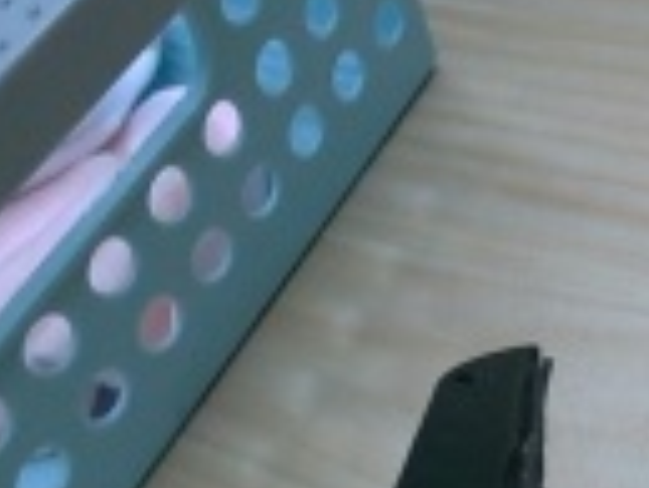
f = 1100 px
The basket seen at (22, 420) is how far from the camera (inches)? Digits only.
6.9
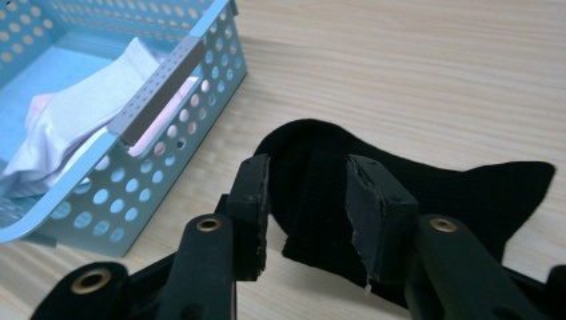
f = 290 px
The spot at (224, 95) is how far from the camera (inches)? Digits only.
9.9
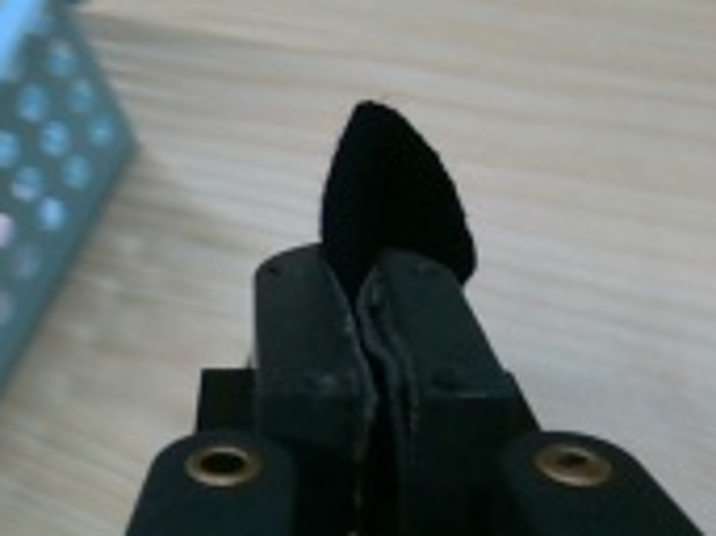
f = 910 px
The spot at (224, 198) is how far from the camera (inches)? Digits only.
10.5
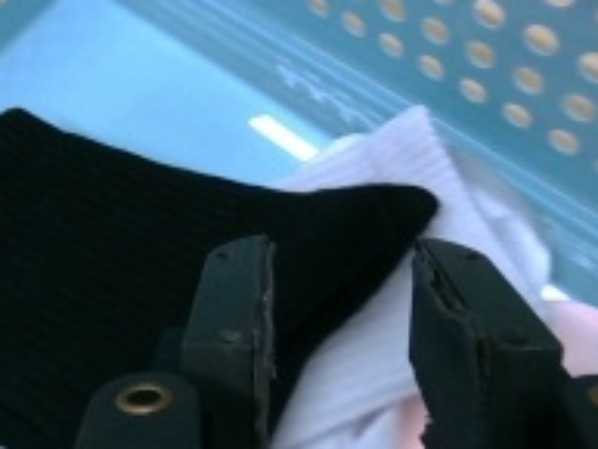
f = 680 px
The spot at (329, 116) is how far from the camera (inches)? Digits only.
9.0
